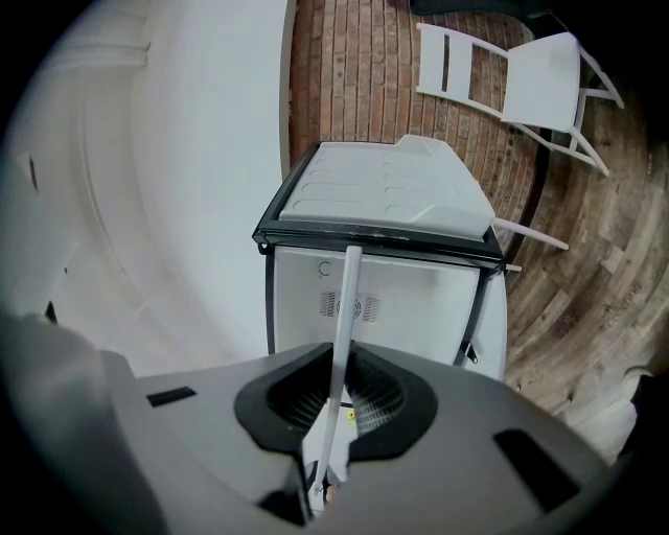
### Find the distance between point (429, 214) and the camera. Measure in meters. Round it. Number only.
0.22

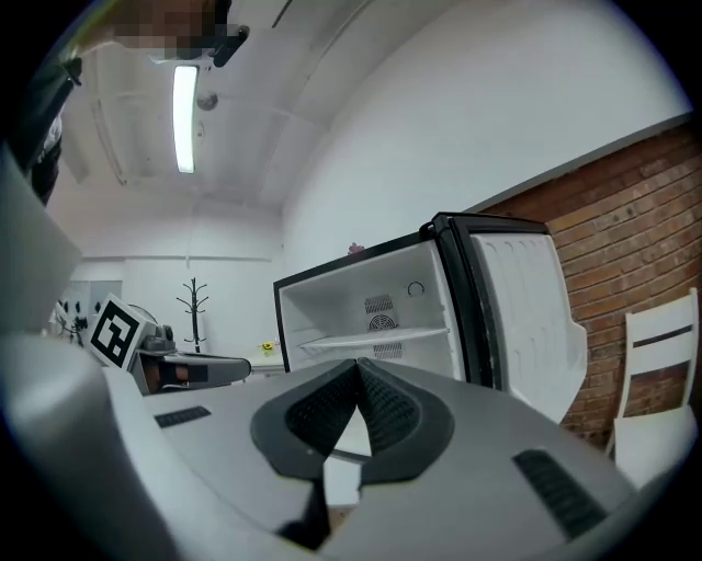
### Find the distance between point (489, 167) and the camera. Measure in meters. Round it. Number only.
0.47

